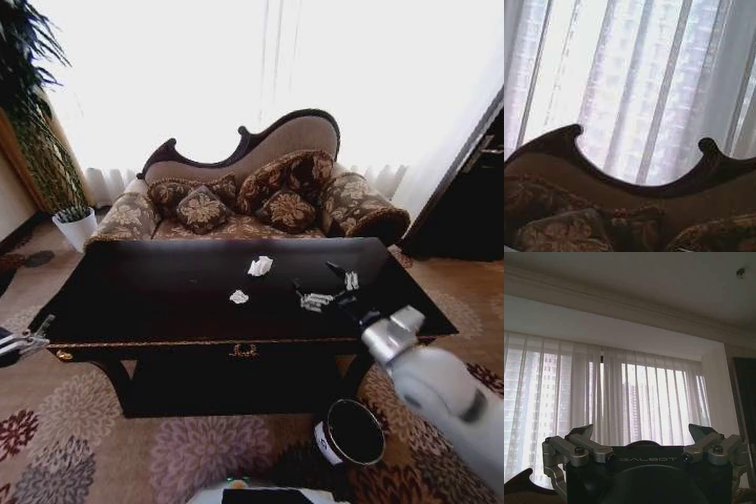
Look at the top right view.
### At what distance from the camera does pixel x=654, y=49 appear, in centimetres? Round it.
Depth: 234 centimetres.

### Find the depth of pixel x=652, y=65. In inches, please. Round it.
I'd estimate 92 inches.

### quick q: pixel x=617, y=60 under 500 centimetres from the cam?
Yes

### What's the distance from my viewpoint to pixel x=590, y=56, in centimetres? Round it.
242 centimetres.

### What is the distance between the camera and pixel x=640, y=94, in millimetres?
Approximately 2357 millimetres.

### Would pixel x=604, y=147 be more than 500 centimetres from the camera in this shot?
No

